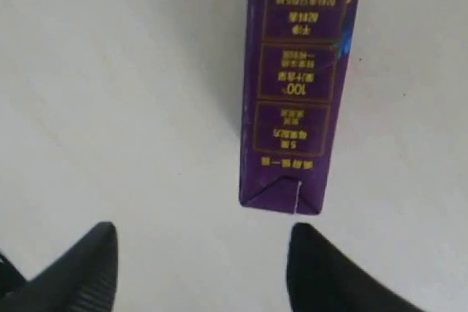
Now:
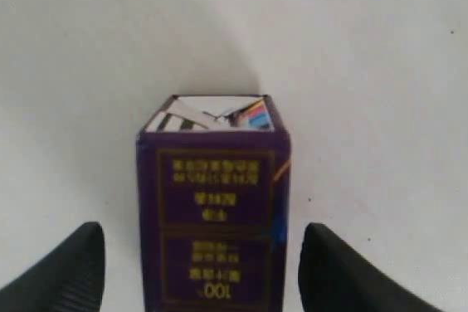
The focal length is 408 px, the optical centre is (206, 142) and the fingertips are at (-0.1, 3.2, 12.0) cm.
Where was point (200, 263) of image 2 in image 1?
[287, 68]
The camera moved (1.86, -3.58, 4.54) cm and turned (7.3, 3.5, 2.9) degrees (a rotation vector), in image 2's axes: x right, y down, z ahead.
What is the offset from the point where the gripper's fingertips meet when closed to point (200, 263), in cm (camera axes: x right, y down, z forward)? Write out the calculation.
In image 1: (287, 68)
Lens distortion: small
Corrected for the turn = (287, 68) rotated by (-7.3, -3.5, -2.9) degrees = (258, 118)
Disparity in y = 118 - 263 = -145 px
Pixels from centre = 118 - 142 = -24 px
Depth = (focal length * move down - pixels from centre * move ahead) / disparity = (408 * (-3.58) - (-24) * 4.54) / (-145) = (-1460.64 - (-108.96)) / (-145) = -1351.68 / (-145) = 9.3 cm
Right of the camera = (x - centre x) * depth / focal length = (200 - 206) * 9.3 / 408 = -0.1 cm
Down from the camera = (y - centre y) * depth / focal length = (263 - 142) * 9.3 / 408 = 2.8 cm
Offset = (right, down, depth) - fingertips = (-0.1, 2.8, 9.3) - (-0.1, 3.2, 12.0) = (0.0, -0.4, -2.7) cm
Between the fingers? maybe
